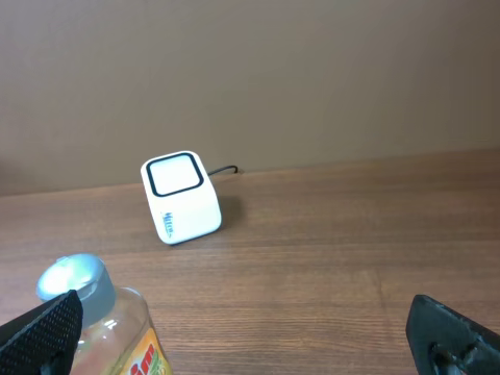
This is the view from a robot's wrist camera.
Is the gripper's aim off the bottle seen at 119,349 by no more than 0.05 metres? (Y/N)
N
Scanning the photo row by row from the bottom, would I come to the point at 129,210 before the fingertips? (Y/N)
N
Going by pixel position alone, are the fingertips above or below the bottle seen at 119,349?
above
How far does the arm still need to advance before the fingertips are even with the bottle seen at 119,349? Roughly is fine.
5 centimetres
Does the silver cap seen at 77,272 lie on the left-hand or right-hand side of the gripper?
left
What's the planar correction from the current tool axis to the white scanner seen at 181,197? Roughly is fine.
left by 9 centimetres, down by 13 centimetres
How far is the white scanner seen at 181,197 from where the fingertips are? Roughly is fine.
37 centimetres
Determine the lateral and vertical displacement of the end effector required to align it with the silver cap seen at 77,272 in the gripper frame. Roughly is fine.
left by 8 centimetres, down by 3 centimetres
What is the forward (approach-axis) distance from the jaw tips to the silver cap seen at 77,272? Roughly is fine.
6 centimetres
